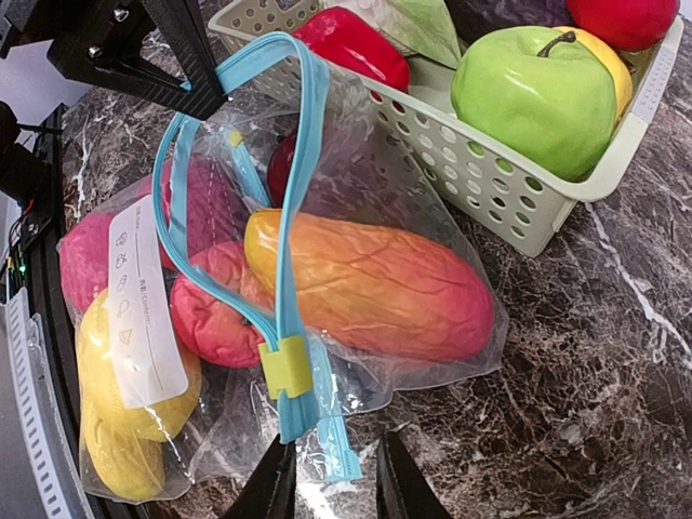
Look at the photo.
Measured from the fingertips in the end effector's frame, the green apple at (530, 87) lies 7.1 centimetres right, 9.6 centimetres up and 6.9 centimetres forward.
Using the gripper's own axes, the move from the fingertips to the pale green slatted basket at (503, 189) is 7.7 centimetres right, 4.9 centimetres up and 9.5 centimetres forward.
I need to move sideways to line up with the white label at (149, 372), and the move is 8.2 centimetres left.
